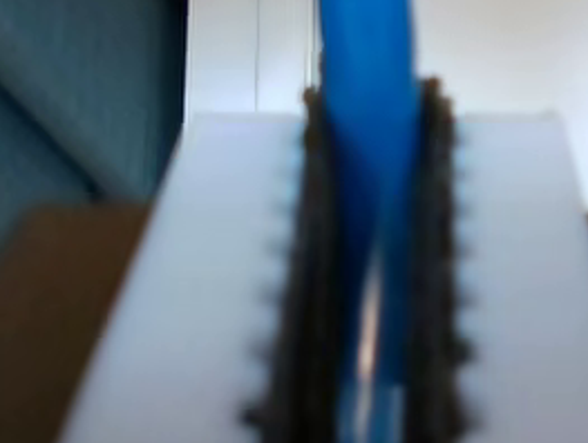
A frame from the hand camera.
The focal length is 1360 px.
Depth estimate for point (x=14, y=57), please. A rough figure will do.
122 cm.

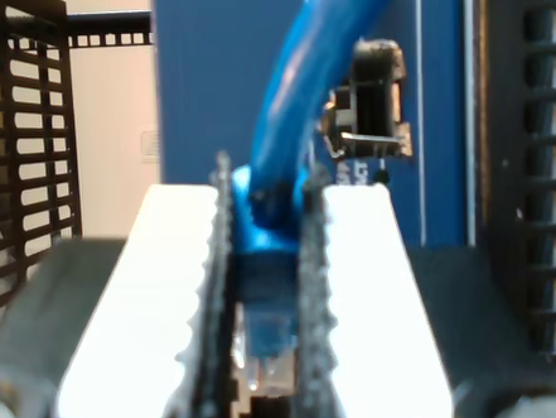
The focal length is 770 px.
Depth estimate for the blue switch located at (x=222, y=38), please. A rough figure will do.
11 cm.

